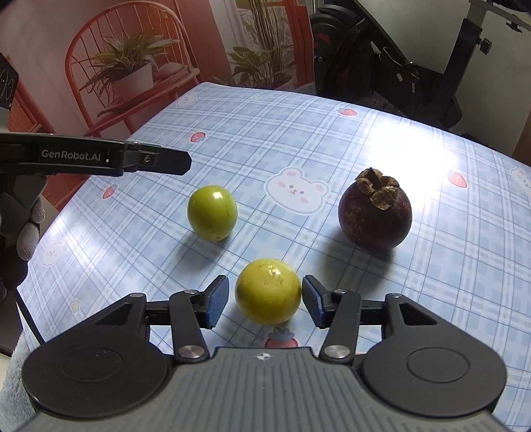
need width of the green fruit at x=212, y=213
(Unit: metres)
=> 0.05m
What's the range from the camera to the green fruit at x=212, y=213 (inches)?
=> 8in
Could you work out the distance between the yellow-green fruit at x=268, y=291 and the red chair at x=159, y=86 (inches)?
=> 32in
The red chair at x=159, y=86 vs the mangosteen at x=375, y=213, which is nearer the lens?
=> The mangosteen
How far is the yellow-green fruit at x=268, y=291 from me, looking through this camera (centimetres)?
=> 15cm
